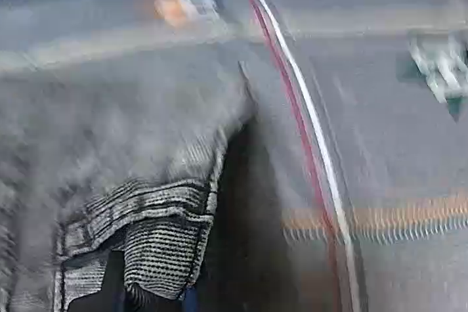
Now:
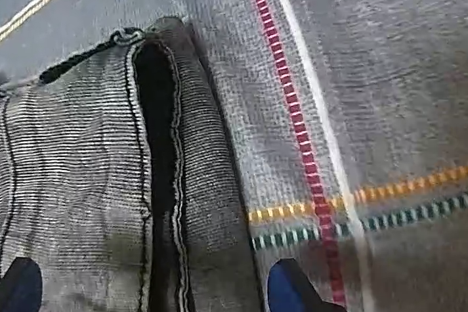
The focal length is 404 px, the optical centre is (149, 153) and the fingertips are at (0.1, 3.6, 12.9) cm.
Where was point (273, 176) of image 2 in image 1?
[300, 205]
